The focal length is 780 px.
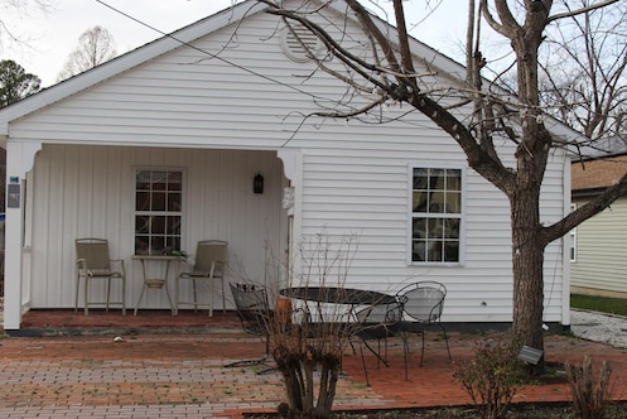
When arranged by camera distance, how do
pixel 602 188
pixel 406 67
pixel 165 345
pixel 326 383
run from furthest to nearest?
pixel 602 188
pixel 165 345
pixel 406 67
pixel 326 383

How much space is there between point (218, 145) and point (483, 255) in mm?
4192

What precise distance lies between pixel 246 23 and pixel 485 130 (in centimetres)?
438

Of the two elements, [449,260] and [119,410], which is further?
[449,260]

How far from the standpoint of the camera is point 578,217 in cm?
796

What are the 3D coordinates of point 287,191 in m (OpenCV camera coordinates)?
(-0.38, -0.26, 11.19)

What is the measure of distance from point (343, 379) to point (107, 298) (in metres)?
5.26

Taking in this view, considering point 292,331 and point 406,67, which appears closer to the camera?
point 292,331

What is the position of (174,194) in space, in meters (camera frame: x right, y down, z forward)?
(-2.25, -0.24, 12.50)

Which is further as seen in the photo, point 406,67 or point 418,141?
point 418,141

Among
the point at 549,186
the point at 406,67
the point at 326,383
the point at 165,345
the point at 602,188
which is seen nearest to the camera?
the point at 326,383

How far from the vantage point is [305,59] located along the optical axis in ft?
36.3

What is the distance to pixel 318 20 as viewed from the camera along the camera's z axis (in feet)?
36.9

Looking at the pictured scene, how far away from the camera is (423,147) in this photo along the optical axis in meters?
11.4

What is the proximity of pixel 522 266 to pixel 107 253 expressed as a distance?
6.79 metres

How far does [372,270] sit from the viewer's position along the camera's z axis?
36.7ft

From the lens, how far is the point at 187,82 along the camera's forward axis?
35.1ft

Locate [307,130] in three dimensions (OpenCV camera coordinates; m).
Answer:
(-0.09, -1.12, 11.02)

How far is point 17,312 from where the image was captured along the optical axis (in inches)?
403

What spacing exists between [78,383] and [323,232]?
449cm

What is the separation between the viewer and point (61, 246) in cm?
1203

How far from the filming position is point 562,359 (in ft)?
31.5

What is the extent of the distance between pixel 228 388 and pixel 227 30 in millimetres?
5477
